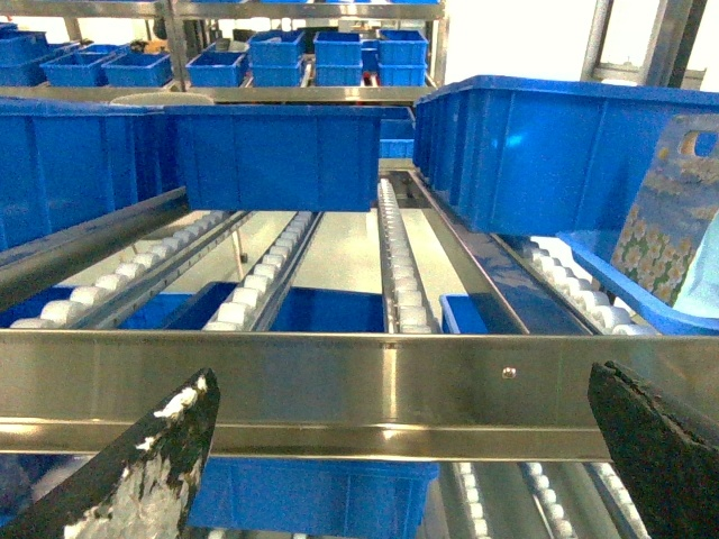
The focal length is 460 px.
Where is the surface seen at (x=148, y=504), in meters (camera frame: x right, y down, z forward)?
(-0.035, 0.036, 0.071)

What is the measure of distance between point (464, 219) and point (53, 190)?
48.8cm

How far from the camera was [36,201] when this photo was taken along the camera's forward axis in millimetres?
497

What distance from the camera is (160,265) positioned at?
612 mm

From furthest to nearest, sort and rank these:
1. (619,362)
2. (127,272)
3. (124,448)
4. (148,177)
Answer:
(148,177) → (127,272) → (619,362) → (124,448)

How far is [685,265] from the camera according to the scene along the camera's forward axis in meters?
0.35

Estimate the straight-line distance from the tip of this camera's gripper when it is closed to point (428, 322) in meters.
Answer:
0.27

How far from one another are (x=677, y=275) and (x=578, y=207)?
18.1 centimetres

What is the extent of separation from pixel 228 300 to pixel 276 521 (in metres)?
0.49

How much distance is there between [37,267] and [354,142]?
45.5 cm

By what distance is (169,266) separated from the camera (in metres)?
0.64

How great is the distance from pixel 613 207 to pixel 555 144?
0.10 m

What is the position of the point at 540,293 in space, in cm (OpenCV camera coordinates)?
(14.1, 1.3, 37.3)

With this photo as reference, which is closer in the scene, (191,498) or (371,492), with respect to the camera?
(191,498)

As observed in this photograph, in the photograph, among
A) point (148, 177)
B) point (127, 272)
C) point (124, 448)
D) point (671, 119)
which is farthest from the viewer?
point (148, 177)

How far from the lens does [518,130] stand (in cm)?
48.4

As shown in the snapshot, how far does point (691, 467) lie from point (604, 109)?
49.1cm

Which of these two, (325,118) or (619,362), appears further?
(325,118)

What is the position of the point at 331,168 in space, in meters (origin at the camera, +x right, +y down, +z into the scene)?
(-0.061, -0.176, 0.726)

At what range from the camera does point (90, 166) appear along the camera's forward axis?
585 millimetres

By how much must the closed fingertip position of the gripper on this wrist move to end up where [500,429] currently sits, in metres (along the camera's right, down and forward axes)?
(0.078, 0.078, 0.199)

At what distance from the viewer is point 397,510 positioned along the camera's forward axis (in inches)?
28.46

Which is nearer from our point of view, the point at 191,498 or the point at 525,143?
the point at 191,498

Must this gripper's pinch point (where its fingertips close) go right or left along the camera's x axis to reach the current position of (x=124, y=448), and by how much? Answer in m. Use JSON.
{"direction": "left", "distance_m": 0.048}

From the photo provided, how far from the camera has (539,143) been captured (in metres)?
0.49

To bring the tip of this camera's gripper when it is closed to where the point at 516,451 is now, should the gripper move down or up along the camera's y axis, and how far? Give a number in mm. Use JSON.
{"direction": "down", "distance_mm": 94}

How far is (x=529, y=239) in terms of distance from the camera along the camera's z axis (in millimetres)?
552
